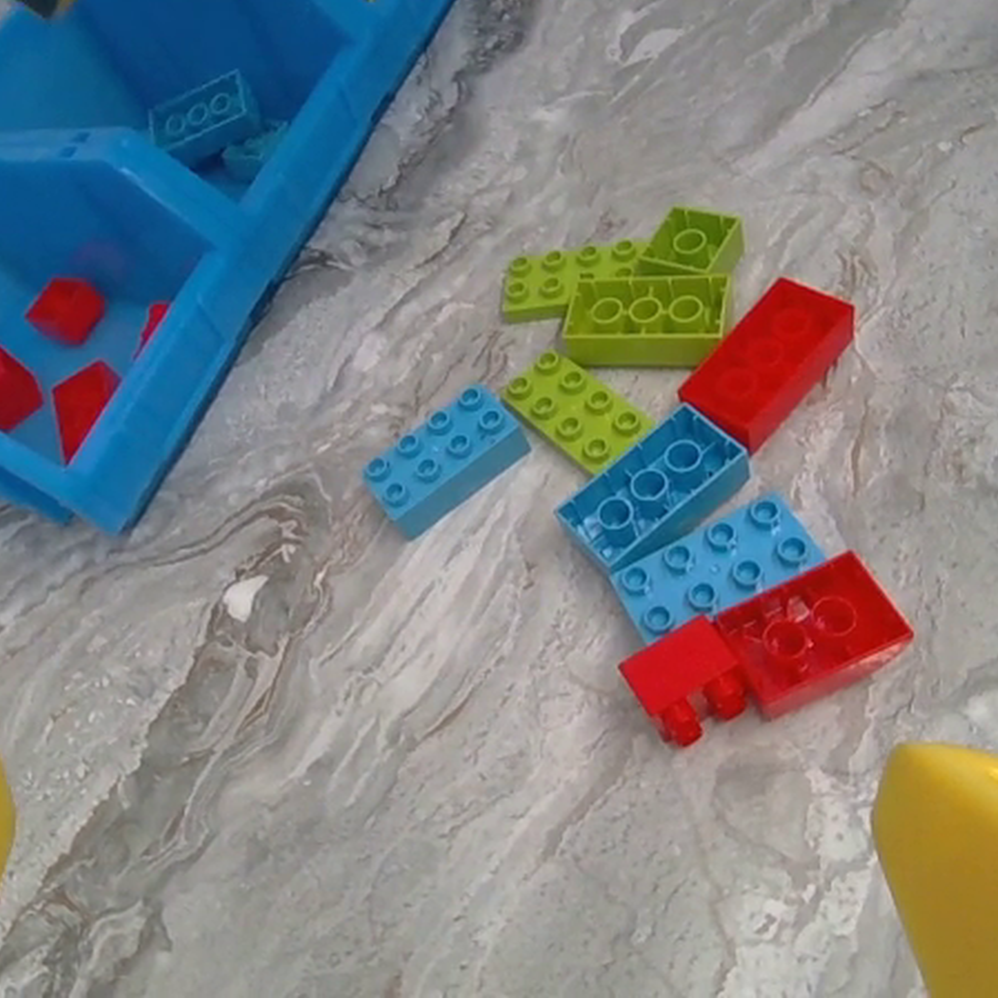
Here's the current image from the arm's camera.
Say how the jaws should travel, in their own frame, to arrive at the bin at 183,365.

119 mm left, 62 mm down and 318 mm forward

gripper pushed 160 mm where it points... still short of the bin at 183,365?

yes

